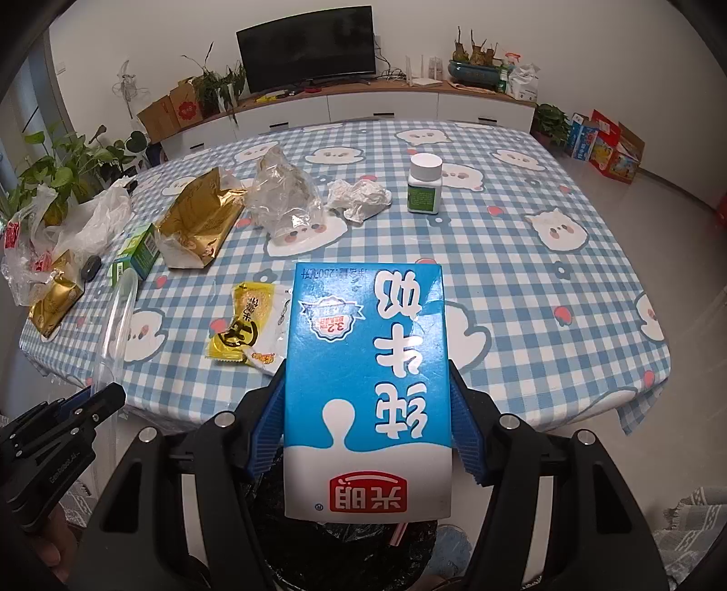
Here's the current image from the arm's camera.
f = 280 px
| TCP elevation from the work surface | 10 centimeters. |
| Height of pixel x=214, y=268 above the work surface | 0 centimeters. |
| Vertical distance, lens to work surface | 22 centimeters. |
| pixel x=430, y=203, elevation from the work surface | 2 centimeters. |
